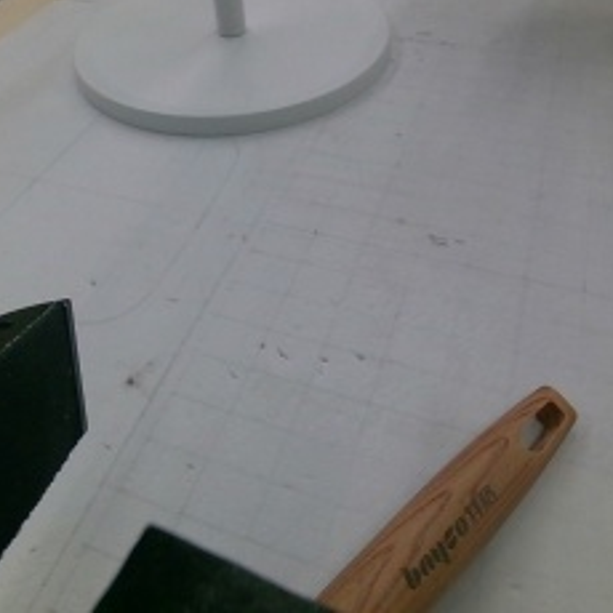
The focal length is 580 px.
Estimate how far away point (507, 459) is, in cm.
17.8
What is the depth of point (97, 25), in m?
0.403
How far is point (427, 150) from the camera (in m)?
0.309
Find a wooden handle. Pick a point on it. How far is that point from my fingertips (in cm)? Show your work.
Where the fingertips would meet: pixel (348, 331), depth ≈ 11.4 cm
Wooden handle: pixel (430, 539), depth ≈ 16.0 cm
Forward = object depth - fingertip depth = 16.0 - 11.4 = 4.6 cm
Right of the fingertips ≈ 2.7 cm
Down from the fingertips ≈ 6.1 cm
Distance = √(forward² + right² + down²) = √(4.6² + 2.7² + 6.1²) = 8.1 cm
